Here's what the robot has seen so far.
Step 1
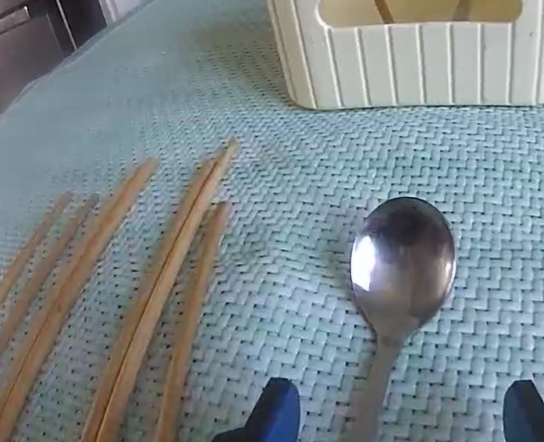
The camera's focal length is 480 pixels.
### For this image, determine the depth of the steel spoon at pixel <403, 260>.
6 inches

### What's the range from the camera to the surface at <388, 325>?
6 inches

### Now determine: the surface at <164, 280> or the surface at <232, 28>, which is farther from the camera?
the surface at <232, 28>

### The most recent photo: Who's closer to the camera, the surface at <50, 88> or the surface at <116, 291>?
the surface at <116, 291>

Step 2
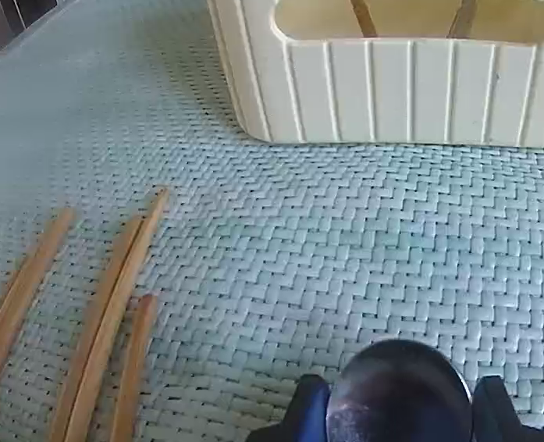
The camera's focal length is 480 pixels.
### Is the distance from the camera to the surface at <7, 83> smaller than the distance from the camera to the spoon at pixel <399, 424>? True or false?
false

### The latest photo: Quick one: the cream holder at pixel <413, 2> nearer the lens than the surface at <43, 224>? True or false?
true

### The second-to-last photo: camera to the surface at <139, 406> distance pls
6 inches

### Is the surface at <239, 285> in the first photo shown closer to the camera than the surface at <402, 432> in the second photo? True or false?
false

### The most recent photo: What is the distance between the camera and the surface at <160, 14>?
15 inches

